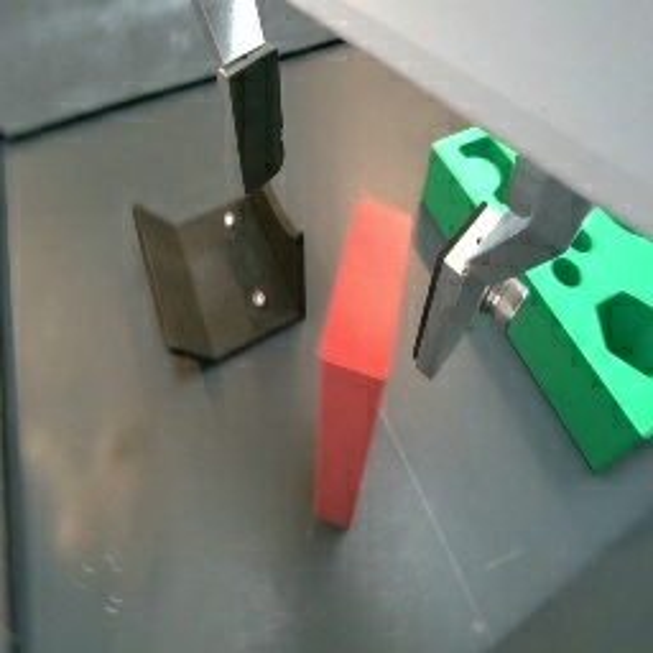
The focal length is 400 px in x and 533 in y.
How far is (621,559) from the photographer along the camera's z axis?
9.61 inches

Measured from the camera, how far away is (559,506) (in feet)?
0.871

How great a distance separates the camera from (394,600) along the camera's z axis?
0.240 meters

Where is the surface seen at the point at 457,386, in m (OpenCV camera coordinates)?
(0.106, 0.035, 0.304)

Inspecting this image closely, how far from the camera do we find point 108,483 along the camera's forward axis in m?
0.268

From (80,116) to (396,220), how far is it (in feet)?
1.394

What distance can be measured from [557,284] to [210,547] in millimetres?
274

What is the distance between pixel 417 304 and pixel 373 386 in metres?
0.210

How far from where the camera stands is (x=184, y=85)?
1.542ft

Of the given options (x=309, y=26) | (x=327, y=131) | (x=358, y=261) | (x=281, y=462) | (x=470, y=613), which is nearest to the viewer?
(x=358, y=261)

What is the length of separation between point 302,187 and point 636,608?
0.343 metres

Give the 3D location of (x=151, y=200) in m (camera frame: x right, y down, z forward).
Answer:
(-0.164, -0.093, 0.388)

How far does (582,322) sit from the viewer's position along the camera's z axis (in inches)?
10.63

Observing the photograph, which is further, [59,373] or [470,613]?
[59,373]

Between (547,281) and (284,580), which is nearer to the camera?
(284,580)

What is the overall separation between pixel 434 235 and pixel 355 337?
258 millimetres

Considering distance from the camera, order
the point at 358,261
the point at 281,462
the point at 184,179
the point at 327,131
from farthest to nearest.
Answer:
the point at 327,131 → the point at 184,179 → the point at 281,462 → the point at 358,261

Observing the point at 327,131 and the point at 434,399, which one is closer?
the point at 434,399

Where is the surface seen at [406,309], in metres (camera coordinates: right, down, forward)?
(0.074, -0.010, 0.335)

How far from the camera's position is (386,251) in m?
0.161

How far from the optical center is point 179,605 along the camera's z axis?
237 mm

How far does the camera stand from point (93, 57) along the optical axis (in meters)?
0.433
